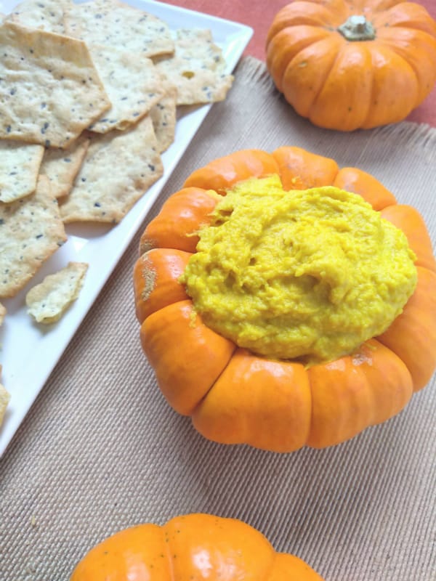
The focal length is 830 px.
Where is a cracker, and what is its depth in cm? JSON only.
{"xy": [114, 175], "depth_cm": 27.8}
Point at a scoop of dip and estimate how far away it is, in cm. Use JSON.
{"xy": [299, 271], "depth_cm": 21.8}
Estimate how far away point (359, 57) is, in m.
0.288
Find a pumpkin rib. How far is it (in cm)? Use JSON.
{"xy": [184, 354], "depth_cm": 22.2}
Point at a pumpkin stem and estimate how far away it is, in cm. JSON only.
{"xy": [357, 29], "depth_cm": 29.5}
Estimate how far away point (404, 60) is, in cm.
29.4
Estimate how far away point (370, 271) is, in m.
0.223
